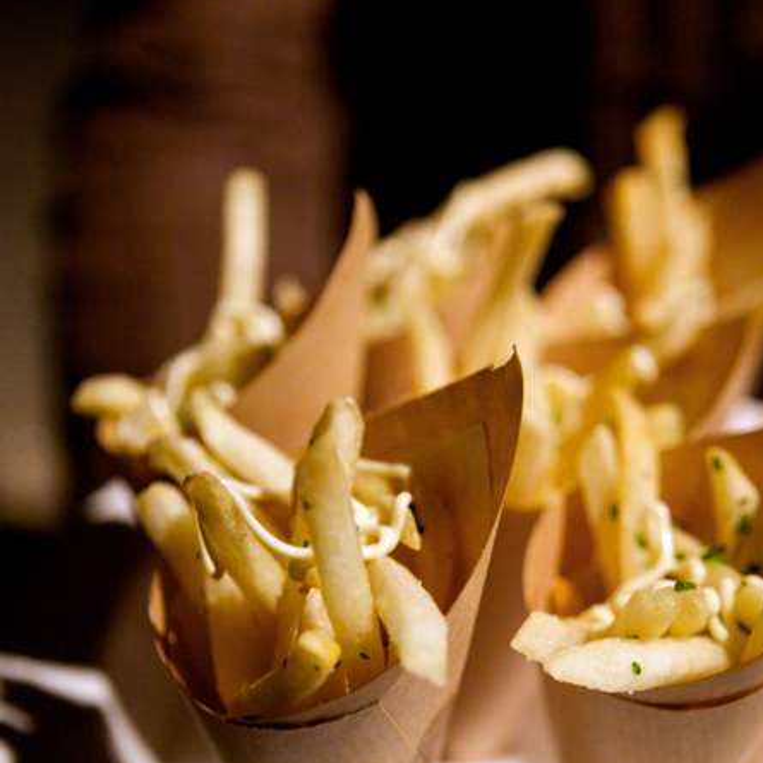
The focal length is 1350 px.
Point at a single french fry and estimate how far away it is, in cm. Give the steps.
Position in the image: (340, 559)
Edges: (316, 439), (367, 679)
Size in the image = √((367 - 316)² + (679 - 439)²) = 245 px
Actual size ≈ 4.8 cm
Distance from the camera = focal length × actual size / size in the image = 1350 × 4.8 / 245 = 26.4 cm
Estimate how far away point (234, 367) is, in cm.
37.1
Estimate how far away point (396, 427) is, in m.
0.323
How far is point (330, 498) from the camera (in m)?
0.260
